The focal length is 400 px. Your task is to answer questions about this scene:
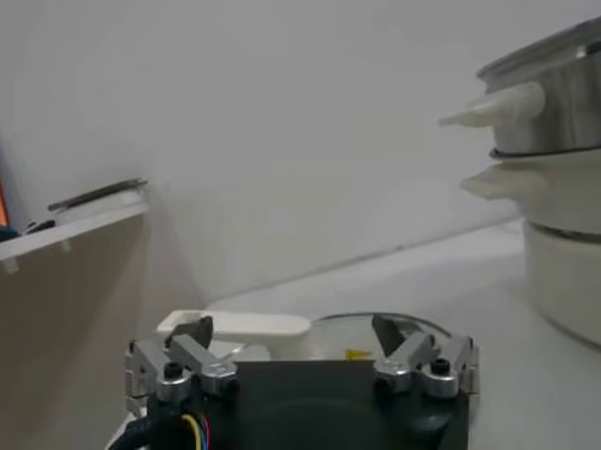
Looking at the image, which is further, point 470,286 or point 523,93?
point 470,286

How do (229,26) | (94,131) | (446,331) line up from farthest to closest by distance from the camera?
(94,131) → (229,26) → (446,331)

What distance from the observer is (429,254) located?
0.63 meters

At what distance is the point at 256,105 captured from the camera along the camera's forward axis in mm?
664

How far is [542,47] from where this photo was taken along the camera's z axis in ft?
0.85

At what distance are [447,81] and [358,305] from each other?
38.1cm

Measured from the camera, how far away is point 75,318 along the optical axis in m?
0.75

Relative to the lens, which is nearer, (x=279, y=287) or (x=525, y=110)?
(x=525, y=110)

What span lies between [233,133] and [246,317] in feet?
1.30

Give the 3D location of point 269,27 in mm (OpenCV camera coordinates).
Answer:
(-50, -317, 644)

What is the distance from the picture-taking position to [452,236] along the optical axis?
68.1 centimetres

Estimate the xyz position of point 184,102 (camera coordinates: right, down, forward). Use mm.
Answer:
(-198, -208, 671)

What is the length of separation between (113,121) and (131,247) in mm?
227

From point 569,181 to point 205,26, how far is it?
0.58m

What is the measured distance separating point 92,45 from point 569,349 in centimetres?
77.8

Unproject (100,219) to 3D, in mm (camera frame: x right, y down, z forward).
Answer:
(-288, -8, 560)

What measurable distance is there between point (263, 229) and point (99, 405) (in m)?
0.50

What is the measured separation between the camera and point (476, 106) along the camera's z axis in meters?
0.29

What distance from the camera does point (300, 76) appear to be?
2.142 ft

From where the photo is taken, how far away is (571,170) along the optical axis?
0.27 metres

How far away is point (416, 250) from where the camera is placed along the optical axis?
67.3cm

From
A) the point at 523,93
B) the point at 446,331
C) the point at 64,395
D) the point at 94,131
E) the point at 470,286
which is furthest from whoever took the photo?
the point at 64,395
